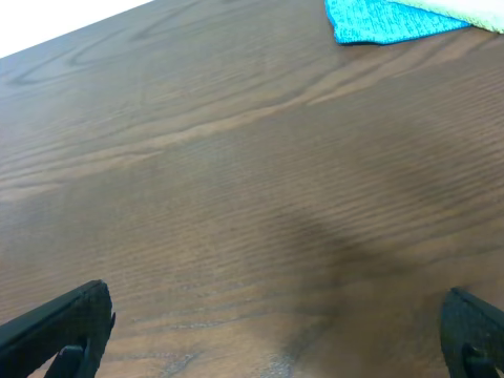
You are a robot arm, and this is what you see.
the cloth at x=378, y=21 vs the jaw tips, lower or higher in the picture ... higher
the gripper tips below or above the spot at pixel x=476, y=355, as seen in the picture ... above
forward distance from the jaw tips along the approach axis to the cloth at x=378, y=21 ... 29.7 cm
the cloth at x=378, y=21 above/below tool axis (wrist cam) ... 8.1 cm up
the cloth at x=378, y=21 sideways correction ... 10.0 cm to the right
